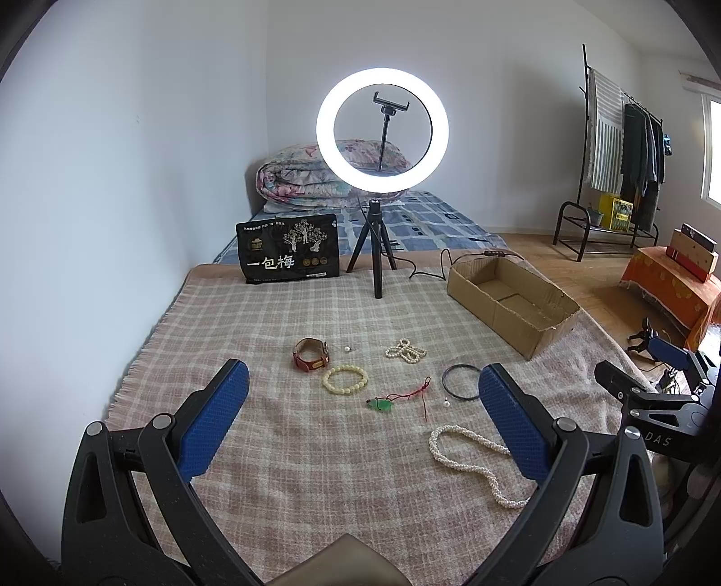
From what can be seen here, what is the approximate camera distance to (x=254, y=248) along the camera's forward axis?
0.600 m

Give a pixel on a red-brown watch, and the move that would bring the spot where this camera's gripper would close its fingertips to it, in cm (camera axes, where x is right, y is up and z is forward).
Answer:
(311, 355), offset (-7.9, -7.8, 29.8)

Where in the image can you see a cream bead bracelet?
[345, 380]

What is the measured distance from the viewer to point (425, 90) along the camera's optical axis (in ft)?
1.388

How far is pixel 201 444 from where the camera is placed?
0.217 ft

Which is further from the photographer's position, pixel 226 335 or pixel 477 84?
pixel 477 84

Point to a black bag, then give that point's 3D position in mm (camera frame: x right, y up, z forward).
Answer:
[289, 254], at (-165, 68, 618)

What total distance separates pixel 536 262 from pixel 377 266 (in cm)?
142.8

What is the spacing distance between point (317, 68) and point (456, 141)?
1024mm

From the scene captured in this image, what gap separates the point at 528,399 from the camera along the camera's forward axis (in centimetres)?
7.6

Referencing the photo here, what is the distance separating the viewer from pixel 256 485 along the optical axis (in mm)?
235

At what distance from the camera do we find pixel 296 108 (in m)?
1.422

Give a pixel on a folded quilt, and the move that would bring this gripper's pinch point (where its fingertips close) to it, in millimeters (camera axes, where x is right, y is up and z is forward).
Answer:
(316, 176), offset (-209, 536, 1073)

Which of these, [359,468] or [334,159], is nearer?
[359,468]

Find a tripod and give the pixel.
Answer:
(382,130)

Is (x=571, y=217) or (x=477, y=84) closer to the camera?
(x=477, y=84)

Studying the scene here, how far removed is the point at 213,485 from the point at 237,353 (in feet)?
0.747

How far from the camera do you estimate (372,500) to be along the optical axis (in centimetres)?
22.8

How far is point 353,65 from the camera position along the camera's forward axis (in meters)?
1.313

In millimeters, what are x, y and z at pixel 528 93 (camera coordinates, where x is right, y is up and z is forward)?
(1233, 1408, 1401)

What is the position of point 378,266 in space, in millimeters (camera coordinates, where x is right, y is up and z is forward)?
(36, 39, 589)

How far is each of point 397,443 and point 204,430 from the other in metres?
0.280

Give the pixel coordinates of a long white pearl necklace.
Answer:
(484, 471)
